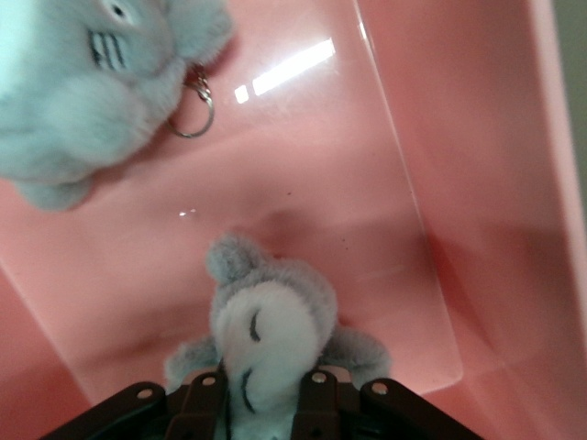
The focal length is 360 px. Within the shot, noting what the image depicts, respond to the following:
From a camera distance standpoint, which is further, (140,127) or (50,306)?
(50,306)

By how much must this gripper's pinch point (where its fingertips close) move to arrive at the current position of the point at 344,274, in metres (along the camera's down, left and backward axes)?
(-0.032, -0.037, -0.025)

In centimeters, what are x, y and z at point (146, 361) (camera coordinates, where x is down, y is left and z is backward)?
(8.2, 8.7, -20.6)

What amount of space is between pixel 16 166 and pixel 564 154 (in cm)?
14.9

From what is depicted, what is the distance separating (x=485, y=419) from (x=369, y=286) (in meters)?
0.09

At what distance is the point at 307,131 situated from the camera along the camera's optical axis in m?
0.17

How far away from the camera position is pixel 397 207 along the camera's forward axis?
0.18 meters

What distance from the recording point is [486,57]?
87mm

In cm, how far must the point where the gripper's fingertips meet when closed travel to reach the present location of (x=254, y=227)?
6.0

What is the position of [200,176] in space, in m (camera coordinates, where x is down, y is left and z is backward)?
(-0.022, 0.047, -0.175)

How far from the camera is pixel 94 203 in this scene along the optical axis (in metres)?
0.18

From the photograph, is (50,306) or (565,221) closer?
(565,221)

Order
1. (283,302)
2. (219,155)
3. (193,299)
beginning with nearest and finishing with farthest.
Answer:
1. (283,302)
2. (219,155)
3. (193,299)

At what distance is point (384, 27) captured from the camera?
0.452 feet

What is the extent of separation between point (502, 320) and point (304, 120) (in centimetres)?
11.7

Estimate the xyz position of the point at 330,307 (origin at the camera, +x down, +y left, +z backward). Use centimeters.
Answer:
(3.3, -1.3, -13.6)

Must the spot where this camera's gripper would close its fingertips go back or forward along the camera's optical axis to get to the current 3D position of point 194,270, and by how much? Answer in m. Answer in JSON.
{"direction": "forward", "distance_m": 0.025}

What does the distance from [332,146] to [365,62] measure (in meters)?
0.04

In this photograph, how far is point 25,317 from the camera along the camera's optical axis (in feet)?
0.64

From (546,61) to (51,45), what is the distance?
122 millimetres

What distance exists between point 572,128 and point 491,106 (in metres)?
0.11

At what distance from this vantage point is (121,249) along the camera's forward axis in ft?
0.61

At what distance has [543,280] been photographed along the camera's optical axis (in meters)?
0.10

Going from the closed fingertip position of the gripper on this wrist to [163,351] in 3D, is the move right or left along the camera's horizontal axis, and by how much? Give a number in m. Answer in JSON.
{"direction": "left", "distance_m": 0.065}

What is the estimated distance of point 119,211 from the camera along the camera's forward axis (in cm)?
18.1

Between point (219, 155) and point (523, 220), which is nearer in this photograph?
point (523, 220)

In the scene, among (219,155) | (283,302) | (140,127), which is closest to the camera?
(140,127)
